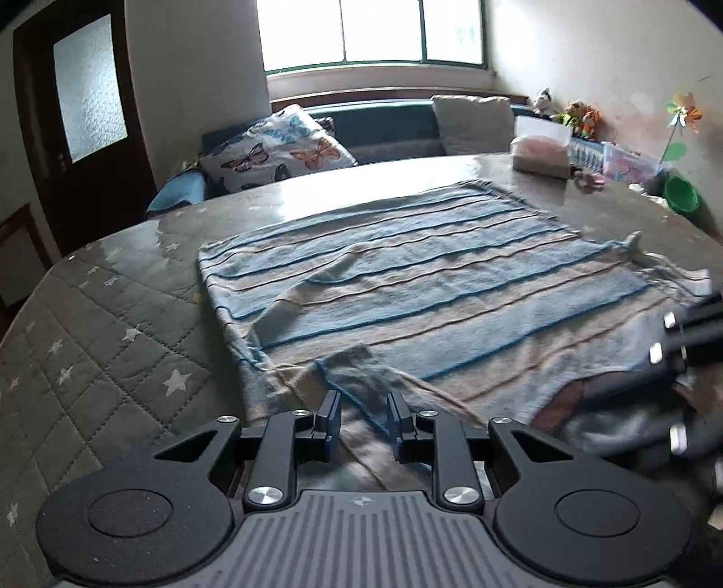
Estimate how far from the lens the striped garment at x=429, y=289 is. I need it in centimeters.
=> 27.6cm
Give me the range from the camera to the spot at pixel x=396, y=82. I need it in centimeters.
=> 218.3cm
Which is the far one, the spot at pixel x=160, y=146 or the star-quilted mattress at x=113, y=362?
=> the spot at pixel x=160, y=146
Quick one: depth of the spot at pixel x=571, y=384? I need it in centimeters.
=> 17.7cm
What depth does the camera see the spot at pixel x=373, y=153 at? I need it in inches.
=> 71.0in
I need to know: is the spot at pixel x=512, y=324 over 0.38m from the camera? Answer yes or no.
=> no
